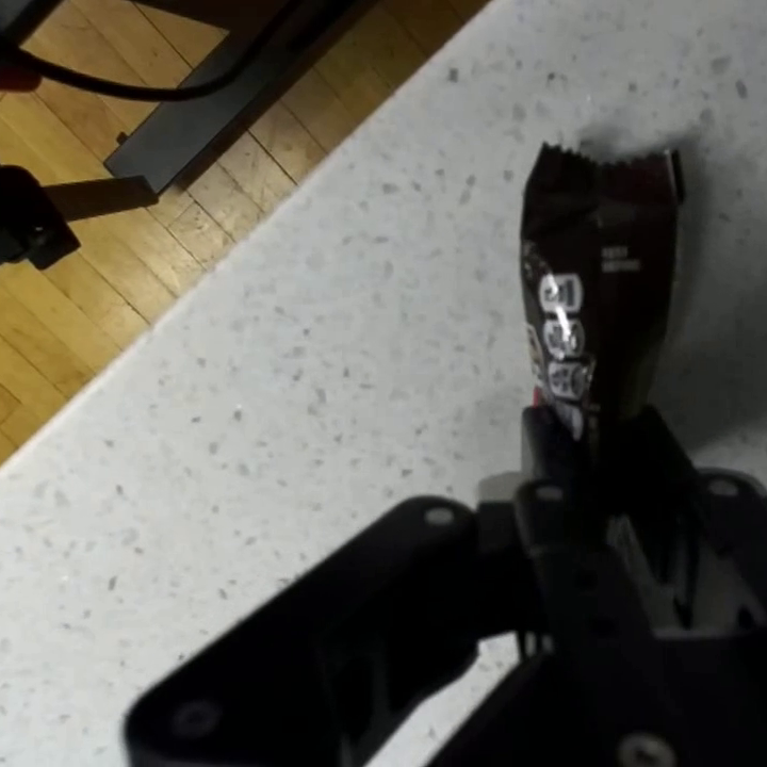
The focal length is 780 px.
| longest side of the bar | 2.1 inches |
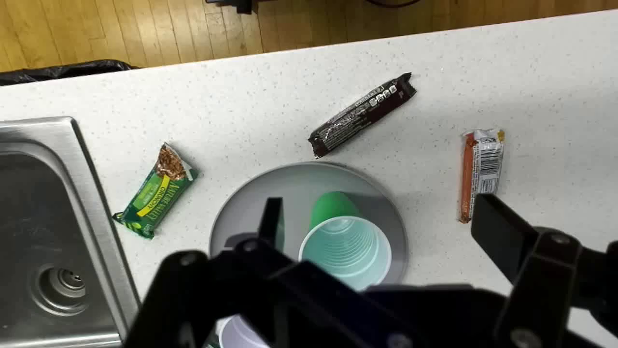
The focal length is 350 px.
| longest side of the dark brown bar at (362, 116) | 5.3 inches |
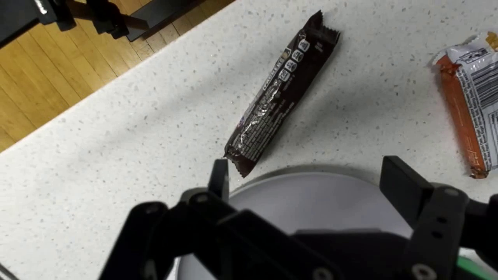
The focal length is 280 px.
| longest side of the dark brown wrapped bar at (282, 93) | 5.2 inches |
